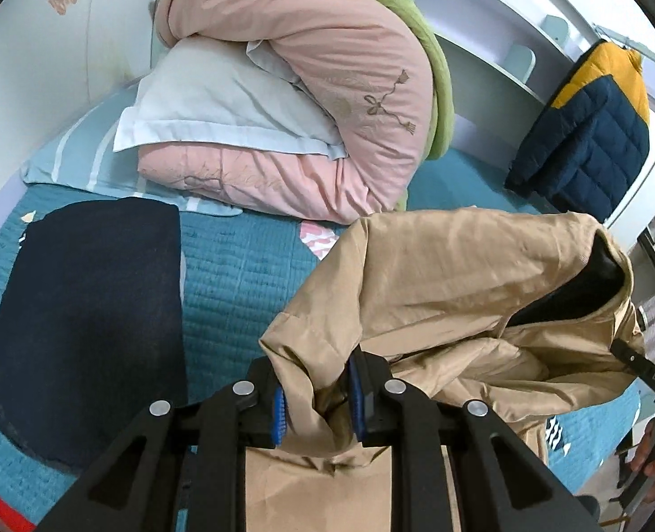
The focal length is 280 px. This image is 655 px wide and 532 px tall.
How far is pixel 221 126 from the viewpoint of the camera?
0.330 meters

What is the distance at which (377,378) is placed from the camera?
3.22 inches

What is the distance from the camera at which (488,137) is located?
2.984ft

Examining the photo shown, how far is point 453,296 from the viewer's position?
113 millimetres

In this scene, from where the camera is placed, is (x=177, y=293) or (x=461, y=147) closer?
(x=177, y=293)

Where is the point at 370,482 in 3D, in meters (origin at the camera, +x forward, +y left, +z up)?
(0.144, -0.031, -0.147)

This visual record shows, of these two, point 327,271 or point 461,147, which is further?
point 461,147

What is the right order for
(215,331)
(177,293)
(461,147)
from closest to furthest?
(177,293) → (215,331) → (461,147)

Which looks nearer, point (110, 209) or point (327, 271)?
point (327, 271)

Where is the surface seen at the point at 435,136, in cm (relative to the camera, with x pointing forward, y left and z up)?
(50.1, -22.8, 26.9)

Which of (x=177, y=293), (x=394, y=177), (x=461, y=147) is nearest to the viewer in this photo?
(x=177, y=293)

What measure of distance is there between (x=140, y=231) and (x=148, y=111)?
187mm

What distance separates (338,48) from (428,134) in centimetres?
23.5

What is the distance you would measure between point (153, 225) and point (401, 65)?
0.372 m

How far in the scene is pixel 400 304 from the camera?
11.2cm

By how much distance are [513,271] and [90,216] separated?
1.305 feet

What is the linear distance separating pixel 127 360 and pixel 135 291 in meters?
0.068

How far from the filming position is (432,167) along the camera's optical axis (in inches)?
28.96

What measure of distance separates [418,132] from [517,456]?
0.407 metres

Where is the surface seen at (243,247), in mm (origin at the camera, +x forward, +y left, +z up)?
(388, 122, 27)

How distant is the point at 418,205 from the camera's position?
1.921 feet

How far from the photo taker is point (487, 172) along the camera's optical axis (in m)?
0.893

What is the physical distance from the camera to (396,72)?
293 mm
